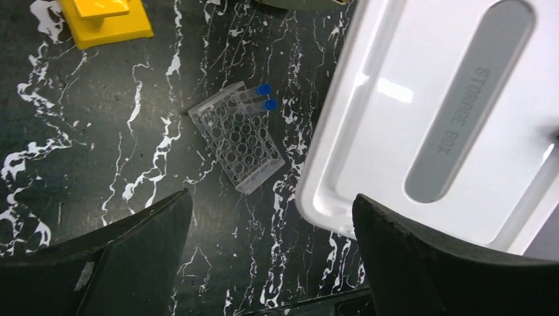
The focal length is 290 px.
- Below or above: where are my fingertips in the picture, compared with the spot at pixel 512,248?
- above
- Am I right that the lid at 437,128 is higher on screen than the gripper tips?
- yes
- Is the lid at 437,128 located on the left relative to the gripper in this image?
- no
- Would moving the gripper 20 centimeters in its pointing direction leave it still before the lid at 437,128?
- no
